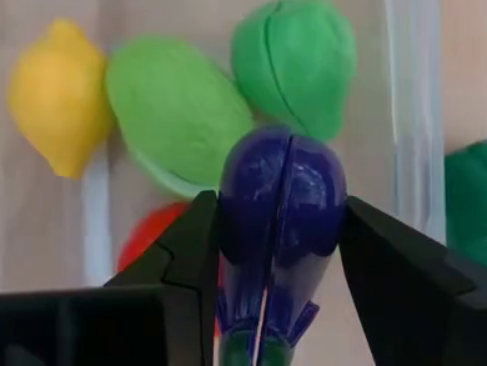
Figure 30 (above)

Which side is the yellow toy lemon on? left
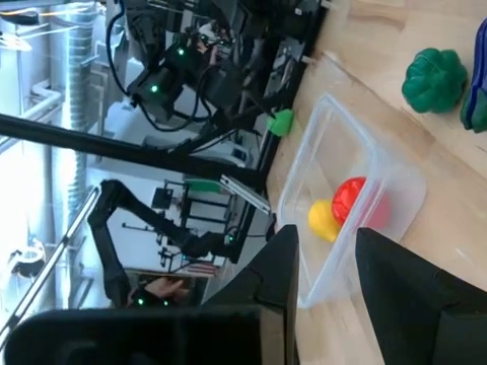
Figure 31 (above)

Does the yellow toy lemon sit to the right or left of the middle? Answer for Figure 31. right
